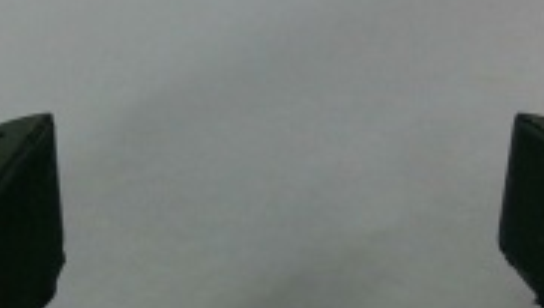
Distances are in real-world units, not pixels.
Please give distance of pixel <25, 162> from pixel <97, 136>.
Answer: around 8.3 centimeters
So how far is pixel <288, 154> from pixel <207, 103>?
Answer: around 2.6 centimeters
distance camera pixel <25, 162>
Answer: around 8.2 centimeters
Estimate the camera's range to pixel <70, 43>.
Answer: around 17.9 centimeters
